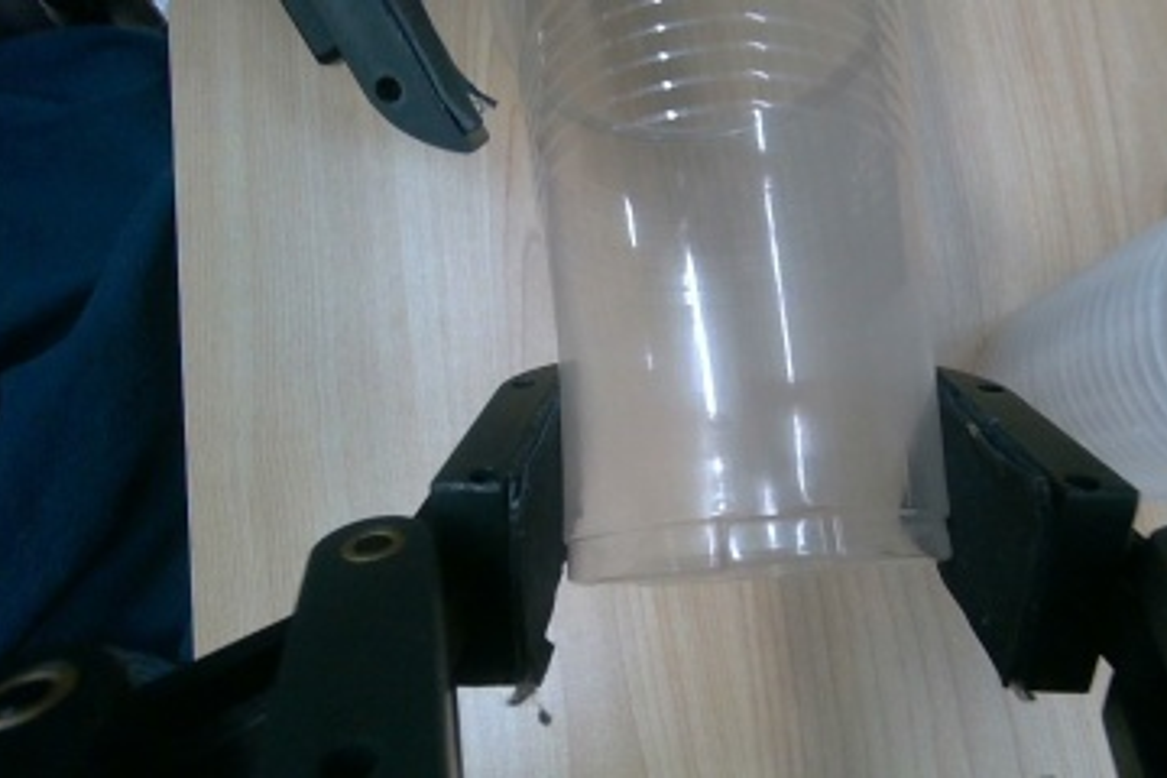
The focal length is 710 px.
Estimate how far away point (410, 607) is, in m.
0.06
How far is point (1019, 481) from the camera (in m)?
0.07
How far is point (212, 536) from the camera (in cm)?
23.1
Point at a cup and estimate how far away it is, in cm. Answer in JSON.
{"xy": [750, 426], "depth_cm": 7.9}
